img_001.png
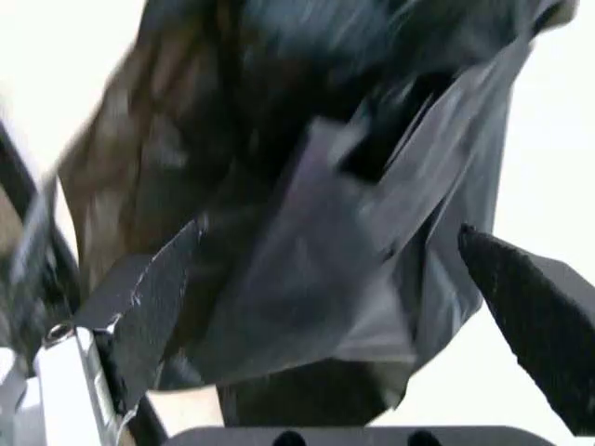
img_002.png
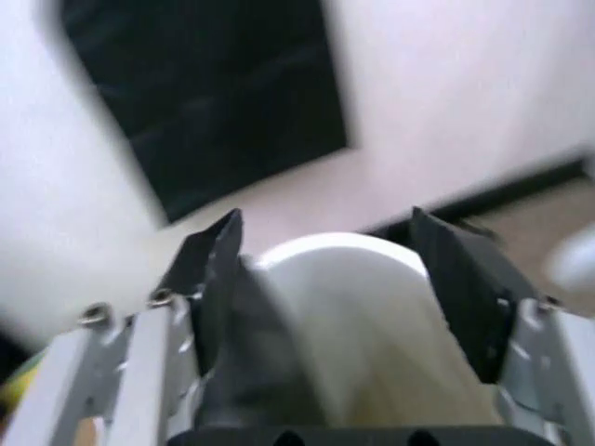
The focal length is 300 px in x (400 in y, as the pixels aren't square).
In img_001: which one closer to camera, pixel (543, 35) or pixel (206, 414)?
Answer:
Pixel (543, 35), I think.
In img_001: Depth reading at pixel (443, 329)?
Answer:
I'd say 28.7 cm.
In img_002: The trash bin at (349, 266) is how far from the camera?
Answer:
27.6 cm, roughly.
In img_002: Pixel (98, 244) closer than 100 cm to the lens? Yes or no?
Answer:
yes
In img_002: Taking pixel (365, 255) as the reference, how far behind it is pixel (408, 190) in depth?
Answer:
24.1 cm behind.
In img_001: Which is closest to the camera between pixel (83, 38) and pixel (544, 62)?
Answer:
Should be pixel (544, 62).
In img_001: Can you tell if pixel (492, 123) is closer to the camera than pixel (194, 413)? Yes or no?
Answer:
yes
